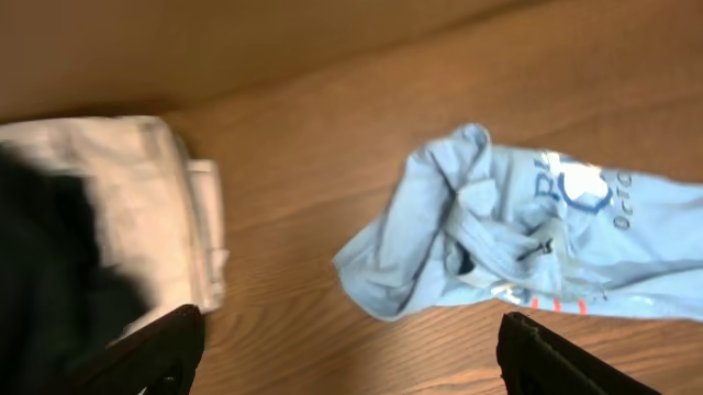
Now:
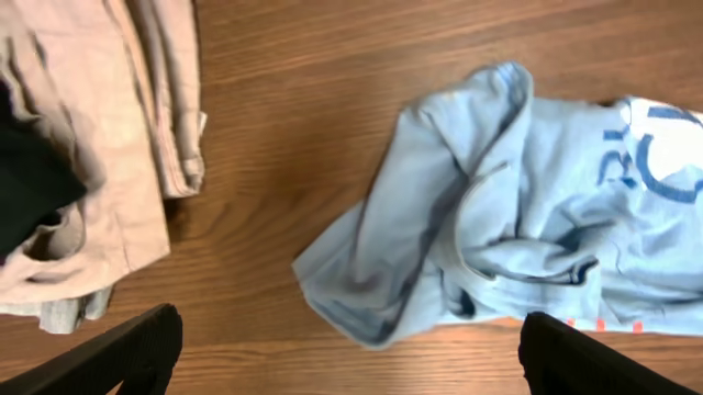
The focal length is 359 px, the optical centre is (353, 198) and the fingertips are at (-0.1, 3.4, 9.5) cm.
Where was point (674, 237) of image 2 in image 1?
[589, 236]
